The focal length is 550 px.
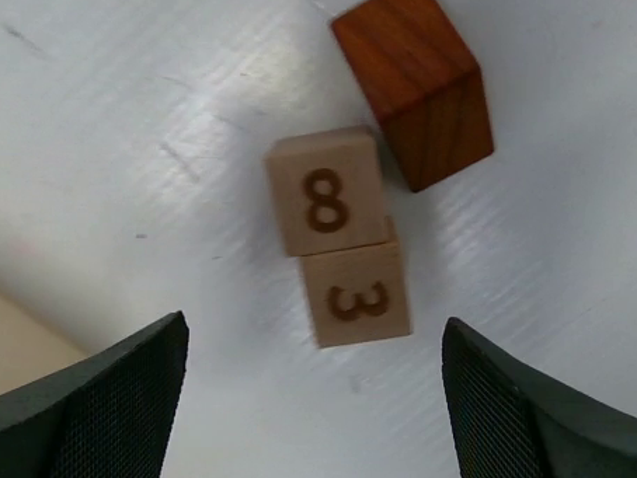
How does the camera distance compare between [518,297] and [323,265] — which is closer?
[323,265]

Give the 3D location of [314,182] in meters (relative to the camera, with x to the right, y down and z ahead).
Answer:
(-0.001, -0.015, 0.149)

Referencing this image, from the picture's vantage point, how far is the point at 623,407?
0.657 ft

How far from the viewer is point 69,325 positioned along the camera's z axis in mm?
199

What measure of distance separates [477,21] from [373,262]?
77 mm

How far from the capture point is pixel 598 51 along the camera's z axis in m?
0.163

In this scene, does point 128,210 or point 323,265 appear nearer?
point 323,265

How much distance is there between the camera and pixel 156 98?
6.80 inches

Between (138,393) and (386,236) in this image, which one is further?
(386,236)

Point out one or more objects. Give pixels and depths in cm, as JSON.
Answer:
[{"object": "orange-brown cube", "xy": [413, 79], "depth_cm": 14.4}]

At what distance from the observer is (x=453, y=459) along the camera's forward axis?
0.211 meters

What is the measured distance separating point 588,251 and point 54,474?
16.8cm

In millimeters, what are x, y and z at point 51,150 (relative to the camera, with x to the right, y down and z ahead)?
(-86, -28, 179)

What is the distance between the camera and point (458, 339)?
12.8 centimetres

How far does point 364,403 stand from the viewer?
0.204 meters

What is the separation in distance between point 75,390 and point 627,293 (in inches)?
6.92

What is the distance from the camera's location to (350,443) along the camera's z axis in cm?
21.1

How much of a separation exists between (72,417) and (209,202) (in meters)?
0.104
